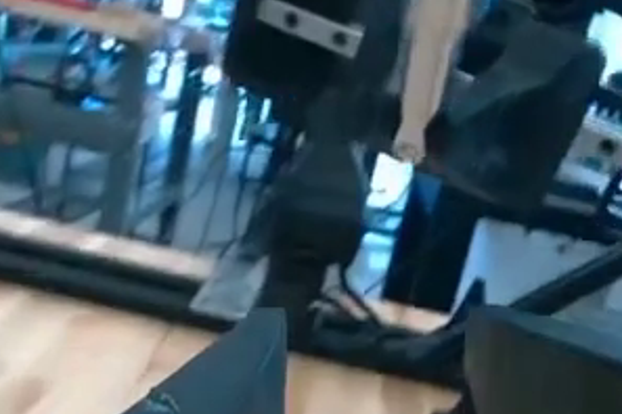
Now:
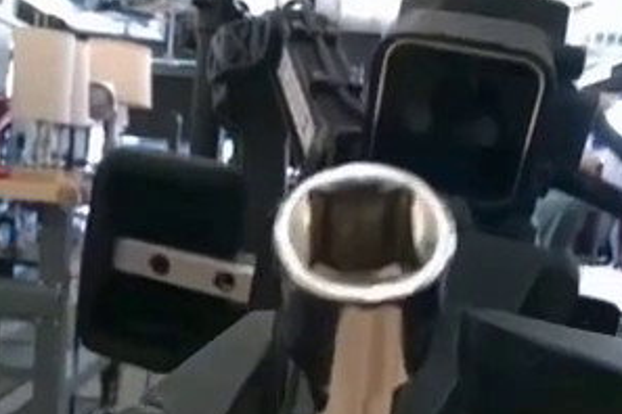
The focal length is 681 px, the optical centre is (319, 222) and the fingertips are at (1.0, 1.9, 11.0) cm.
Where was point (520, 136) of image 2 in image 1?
out of view
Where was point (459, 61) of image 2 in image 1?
out of view
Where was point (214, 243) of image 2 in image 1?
[334, 11]
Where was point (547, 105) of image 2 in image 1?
out of view
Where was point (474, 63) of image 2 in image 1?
out of view
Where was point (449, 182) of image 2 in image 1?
out of view
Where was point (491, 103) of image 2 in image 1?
out of view
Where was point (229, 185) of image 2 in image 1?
out of view
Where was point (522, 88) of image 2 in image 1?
out of view
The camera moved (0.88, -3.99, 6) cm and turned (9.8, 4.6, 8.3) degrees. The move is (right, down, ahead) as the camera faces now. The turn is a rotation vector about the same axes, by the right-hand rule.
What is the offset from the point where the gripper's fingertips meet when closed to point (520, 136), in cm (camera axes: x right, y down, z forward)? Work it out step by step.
Same point in image 1: out of view, so can't triangulate
Estimated depth ≈ 18.6 cm
Right of the camera = (x - centre x) × depth / focal length = (520 - 319) × 18.6 / 681 = 5.5 cm
Down from the camera = (y - centre y) × depth / focal length = (136 - 222) × 18.6 / 681 = -2.3 cm
Offset = (right, down, depth) - fingertips = (5.5, -2.3, 18.6) - (1.0, 1.9, 11.0) = (4.5, -4.2, 7.6) cm
Between the fingers? no
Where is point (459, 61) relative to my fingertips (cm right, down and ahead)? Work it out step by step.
Same point in image 1: out of view, so can't triangulate
Estimated depth ≈ 18.1 cm
Right of the camera = (x - centre x) × depth / focal length = (459 - 319) × 18.1 / 681 = 3.7 cm
Down from the camera = (y - centre y) × depth / focal length = (61 - 222) × 18.1 / 681 = -4.3 cm
Offset = (right, down, depth) - fingertips = (3.7, -4.3, 18.1) - (1.0, 1.9, 11.0) = (2.7, -6.2, 7.1) cm
Between the fingers? no
